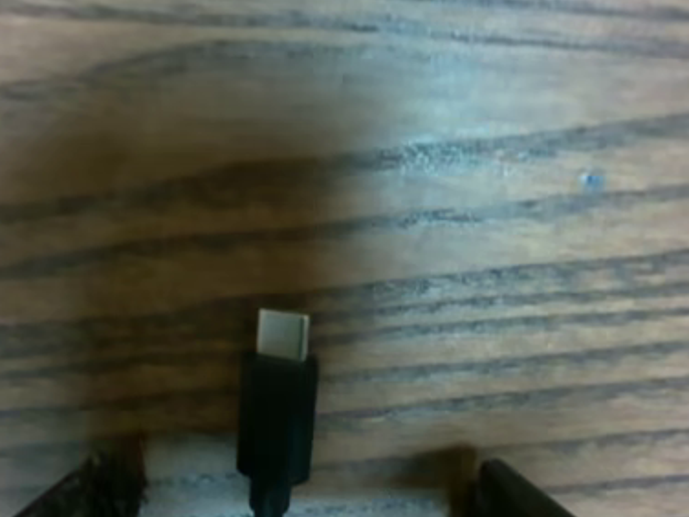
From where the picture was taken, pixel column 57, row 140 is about 9.0 centimeters away.
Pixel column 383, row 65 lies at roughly 9.4 centimeters from the camera.
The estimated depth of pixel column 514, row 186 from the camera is 9.8 centimeters.
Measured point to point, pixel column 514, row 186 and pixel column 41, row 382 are 8.3 centimeters apart.
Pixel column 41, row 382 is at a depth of 9.4 centimeters.
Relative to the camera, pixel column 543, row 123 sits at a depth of 9.7 centimeters.
